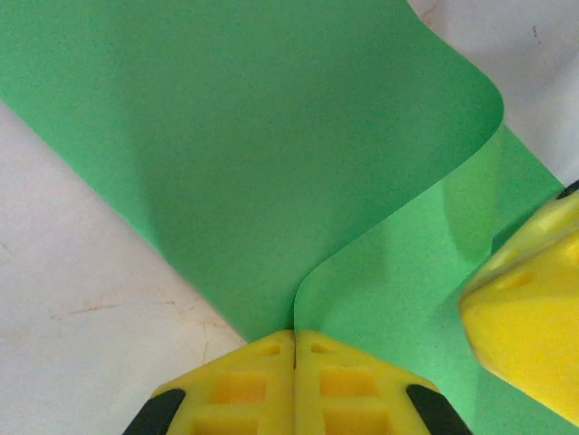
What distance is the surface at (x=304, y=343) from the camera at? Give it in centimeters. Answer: 8.1 centimeters
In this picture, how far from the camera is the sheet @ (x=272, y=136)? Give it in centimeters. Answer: 9.2 centimeters
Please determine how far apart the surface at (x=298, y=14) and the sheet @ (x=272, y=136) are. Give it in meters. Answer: 0.034 meters
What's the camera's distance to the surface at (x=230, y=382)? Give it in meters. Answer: 0.071 meters
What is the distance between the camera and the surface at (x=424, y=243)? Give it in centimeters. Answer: 10.2 centimeters
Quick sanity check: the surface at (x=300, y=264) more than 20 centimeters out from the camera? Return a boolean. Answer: false
